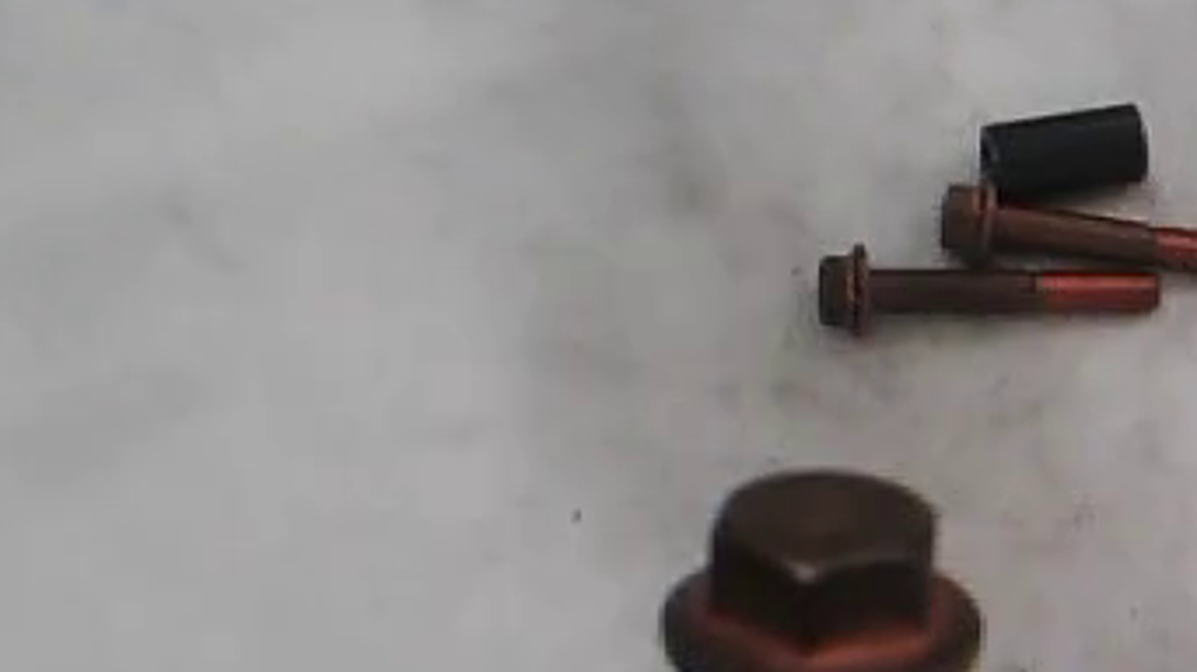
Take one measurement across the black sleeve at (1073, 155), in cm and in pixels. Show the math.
True size ≈ 3.5 cm
Endpoints: (983, 169), (1145, 144)
Size in the image = sqrt((1145 - 983)^2 + (169 - 144)^2) = 164 px
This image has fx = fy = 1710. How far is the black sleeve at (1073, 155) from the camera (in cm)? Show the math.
Depth = focal length * true size / size in the image = 1710 * 3.5 / 164 = 36.5 cm
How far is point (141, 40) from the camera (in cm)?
38.5
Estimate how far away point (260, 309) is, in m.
0.373
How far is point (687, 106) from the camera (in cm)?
38.4
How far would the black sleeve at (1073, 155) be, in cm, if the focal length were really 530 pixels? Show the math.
Depth = focal length * true size / size in the image = 530 * 3.5 / 164 = 11.3 cm
